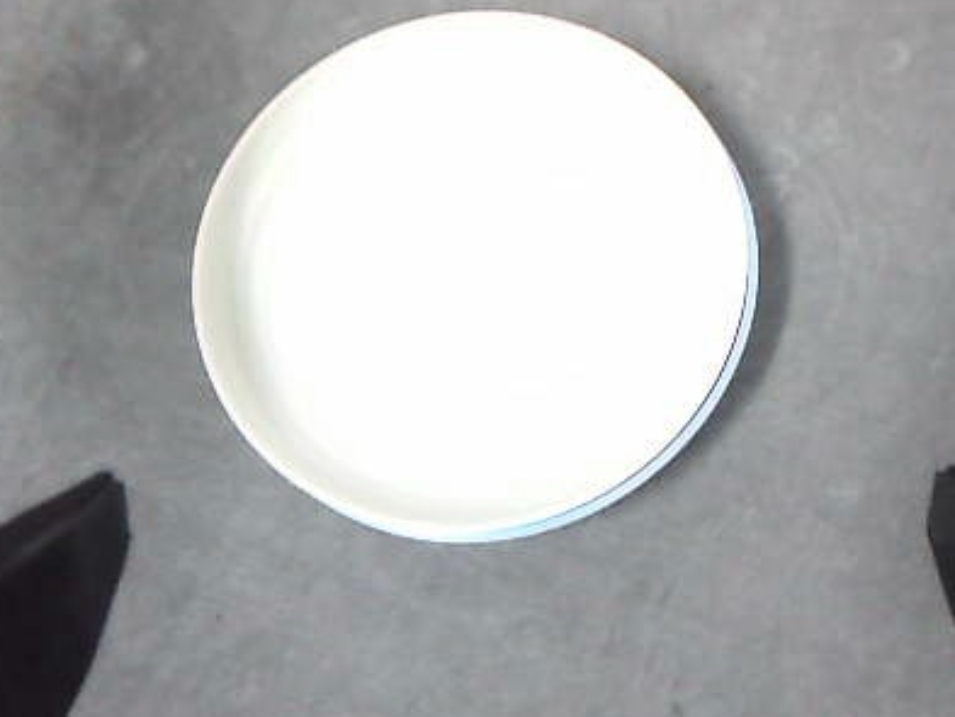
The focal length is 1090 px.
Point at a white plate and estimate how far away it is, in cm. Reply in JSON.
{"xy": [477, 239], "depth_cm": 42.9}
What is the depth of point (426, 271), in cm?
42.4
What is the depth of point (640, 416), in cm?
38.0
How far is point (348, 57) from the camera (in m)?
0.447
